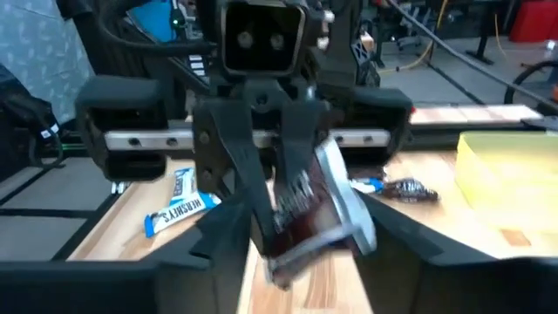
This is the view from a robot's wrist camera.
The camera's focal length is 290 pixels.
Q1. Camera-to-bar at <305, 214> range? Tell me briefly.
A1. The bar at <305, 214> sits 9.4 cm from the camera.

